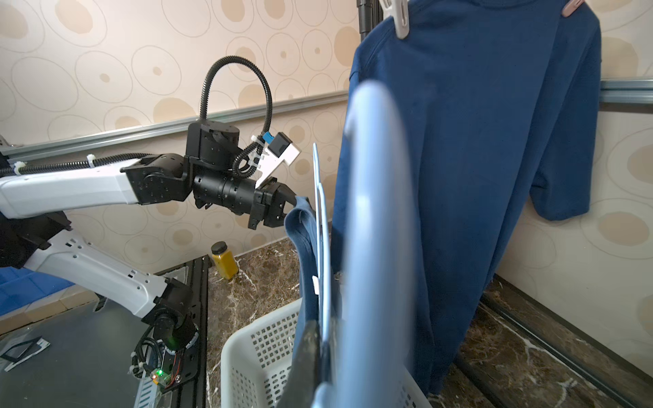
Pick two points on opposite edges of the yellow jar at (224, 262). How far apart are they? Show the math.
Real size ≈ 11.5 cm
Endpoints: (215, 242), (232, 277)
Size in pixels = √((232 - 215)² + (277 - 242)²) = 39 px
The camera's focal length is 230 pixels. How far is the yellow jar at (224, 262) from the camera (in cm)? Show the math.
Depth = focal length · real size / size in pixels = 230 · 11.5 / 39 = 67.8 cm
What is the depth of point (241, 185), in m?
0.372
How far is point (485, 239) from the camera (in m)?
0.371
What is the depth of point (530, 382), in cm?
40.1
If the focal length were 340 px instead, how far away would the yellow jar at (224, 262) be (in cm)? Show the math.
Depth = focal length · real size / size in pixels = 340 · 11.5 / 39 = 100.3 cm
